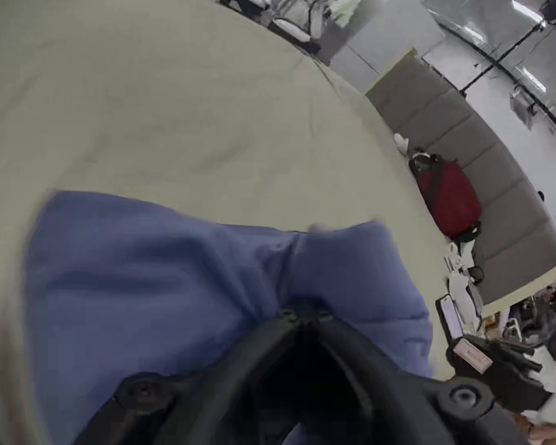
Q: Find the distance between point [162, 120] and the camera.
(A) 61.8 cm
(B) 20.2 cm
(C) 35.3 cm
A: (B)
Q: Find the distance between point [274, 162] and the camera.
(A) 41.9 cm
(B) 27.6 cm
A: (B)
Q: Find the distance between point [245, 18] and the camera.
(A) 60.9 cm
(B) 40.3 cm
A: (A)
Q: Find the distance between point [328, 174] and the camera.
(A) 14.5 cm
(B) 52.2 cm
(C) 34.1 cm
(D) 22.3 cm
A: (C)
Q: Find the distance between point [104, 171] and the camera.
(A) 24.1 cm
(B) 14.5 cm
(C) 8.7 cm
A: (B)
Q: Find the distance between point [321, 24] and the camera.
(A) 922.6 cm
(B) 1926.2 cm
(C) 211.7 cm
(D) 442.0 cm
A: (C)
